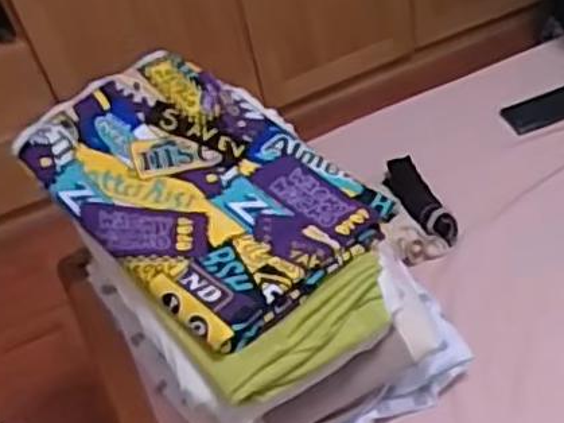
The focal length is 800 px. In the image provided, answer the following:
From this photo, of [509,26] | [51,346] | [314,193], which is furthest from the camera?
[509,26]

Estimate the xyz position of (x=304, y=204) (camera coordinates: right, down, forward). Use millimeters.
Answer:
(27, -8, 933)

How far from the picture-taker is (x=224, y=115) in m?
1.036

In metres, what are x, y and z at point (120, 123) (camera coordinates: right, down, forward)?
(-0.196, -0.106, 1.034)

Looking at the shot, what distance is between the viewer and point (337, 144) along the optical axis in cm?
134.9

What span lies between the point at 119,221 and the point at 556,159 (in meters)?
0.735

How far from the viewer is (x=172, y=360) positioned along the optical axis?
2.883ft

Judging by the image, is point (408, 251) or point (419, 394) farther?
point (408, 251)

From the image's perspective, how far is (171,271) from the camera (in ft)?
2.884

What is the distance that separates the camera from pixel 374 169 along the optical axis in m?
1.290

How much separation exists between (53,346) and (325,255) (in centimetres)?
119.3

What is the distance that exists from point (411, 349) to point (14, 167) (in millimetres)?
1124

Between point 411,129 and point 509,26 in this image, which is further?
point 509,26

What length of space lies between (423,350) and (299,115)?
1341 mm

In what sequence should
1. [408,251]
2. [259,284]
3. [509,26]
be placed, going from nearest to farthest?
[259,284] < [408,251] < [509,26]

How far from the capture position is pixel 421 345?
978mm

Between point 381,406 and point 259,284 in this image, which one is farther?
point 381,406

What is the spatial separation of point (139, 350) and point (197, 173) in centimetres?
30.4

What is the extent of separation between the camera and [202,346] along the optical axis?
84.1 centimetres

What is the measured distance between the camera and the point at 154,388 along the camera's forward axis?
1.111 m

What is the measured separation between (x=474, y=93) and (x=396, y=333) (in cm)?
62.1

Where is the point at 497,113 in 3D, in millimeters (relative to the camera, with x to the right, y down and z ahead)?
(375, -171, 1380)

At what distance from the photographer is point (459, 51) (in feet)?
7.445
